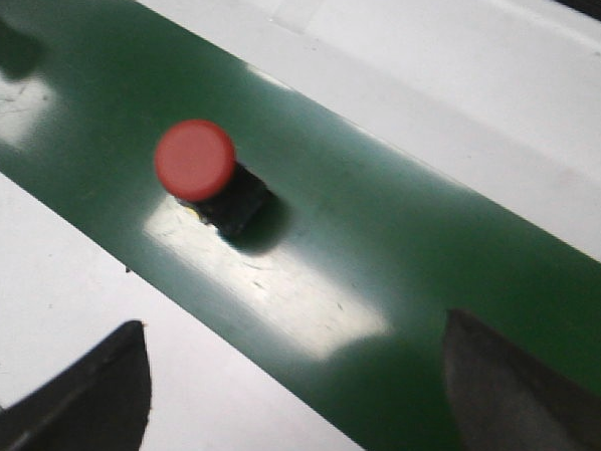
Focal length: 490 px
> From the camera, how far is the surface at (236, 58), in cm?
32 centimeters
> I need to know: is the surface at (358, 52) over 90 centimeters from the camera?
nope
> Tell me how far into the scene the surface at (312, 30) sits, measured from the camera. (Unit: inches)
15 inches
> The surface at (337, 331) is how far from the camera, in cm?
27 centimeters
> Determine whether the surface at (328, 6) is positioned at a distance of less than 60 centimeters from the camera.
yep
